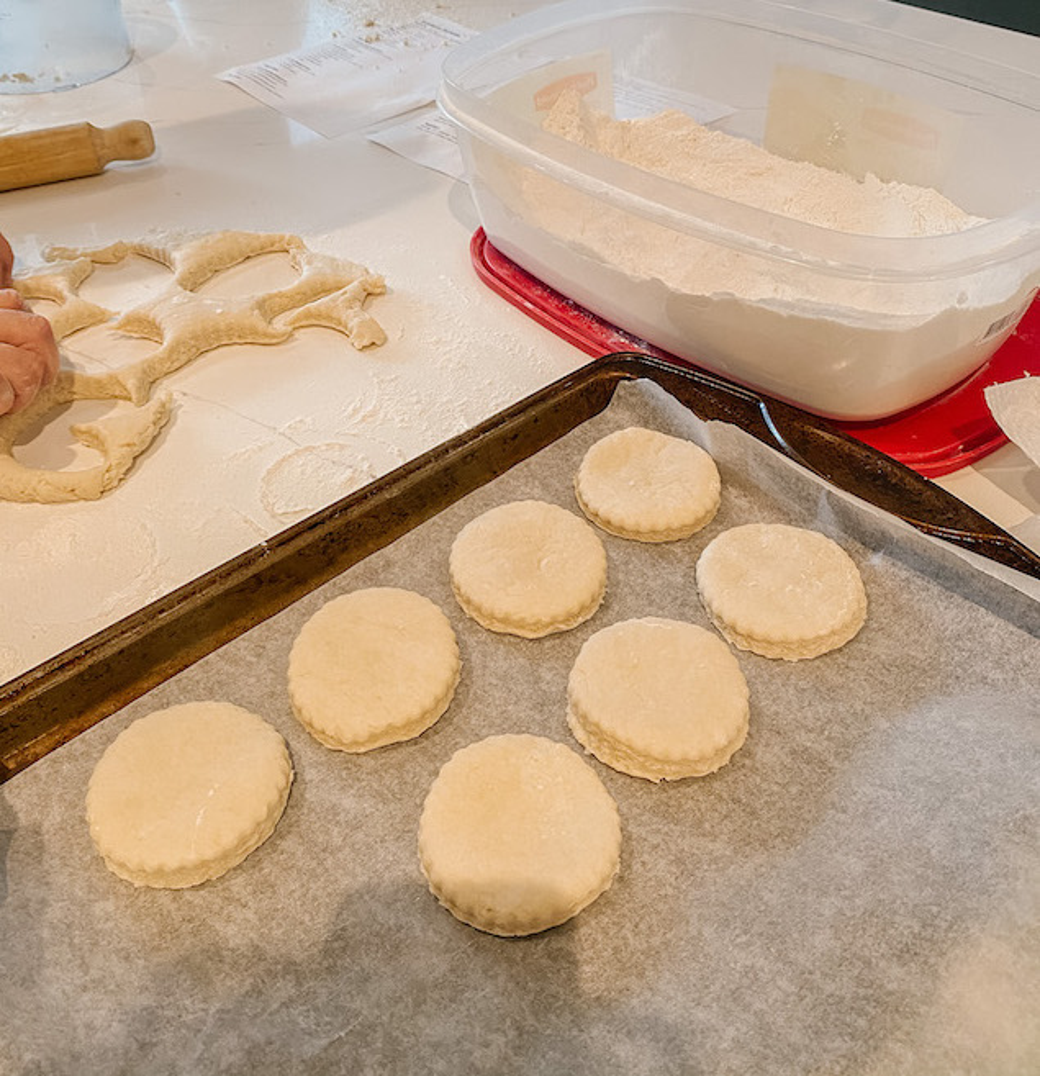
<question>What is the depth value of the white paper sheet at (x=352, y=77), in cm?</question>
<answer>Estimated at 108.7 cm.</answer>
